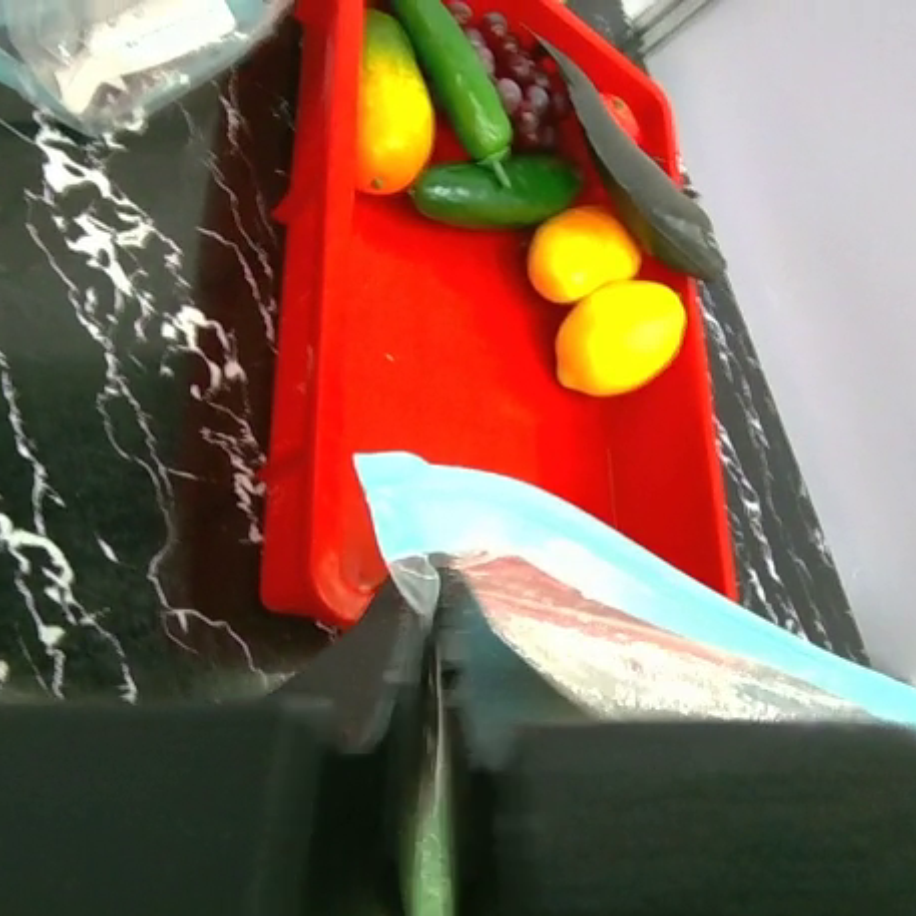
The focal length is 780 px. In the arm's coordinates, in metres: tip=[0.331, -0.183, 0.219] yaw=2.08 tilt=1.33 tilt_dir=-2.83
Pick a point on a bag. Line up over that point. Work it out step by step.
Bag: pixel (103, 65)
Where the gripper would land: (99, 700)
Gap right in the picture ≈ -0.059 m
Gap up in the picture ≈ 0.244 m
Picture right, in the arm's axes = (cos(yaw), sin(yaw)) = (cos(2.08), sin(2.08)) = (-0.487, 0.873)
Picture up, in the arm's axes = (-sin(yaw), cos(yaw)) = (-0.873, -0.487)
Move = gap right × picture right + gap up × picture up = -0.059 × (-0.487, 0.873) + 0.244 × (-0.873, -0.487) = (-0.184, -0.170) m
Goal = tip + move = (0.331, -0.183) + (-0.184, -0.170) = (0.147, -0.353) m
Distance to move = √((-0.184)² + (-0.170)²) = 0.251 m
Lined up to begin with (within 0.02 m)? 0.251 ≥ 0.02, so no
